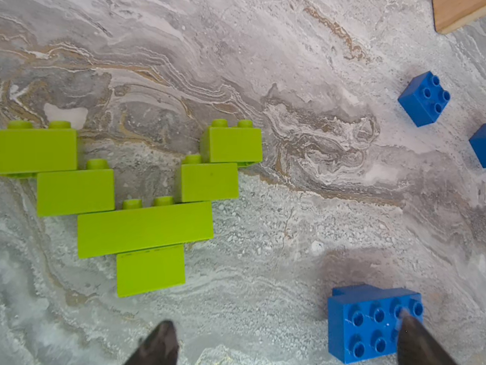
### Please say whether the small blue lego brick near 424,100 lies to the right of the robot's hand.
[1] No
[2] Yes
2

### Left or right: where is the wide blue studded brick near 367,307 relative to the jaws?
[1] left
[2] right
2

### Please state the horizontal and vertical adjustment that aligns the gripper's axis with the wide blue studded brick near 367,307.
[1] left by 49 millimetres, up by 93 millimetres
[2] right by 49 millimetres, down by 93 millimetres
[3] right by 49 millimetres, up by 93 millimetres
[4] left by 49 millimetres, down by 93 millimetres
2

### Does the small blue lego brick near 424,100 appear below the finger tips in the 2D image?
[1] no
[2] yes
1

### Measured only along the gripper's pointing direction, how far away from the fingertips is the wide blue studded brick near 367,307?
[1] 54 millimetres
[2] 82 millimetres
2

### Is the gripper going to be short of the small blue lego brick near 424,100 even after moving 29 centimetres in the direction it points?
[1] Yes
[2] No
2

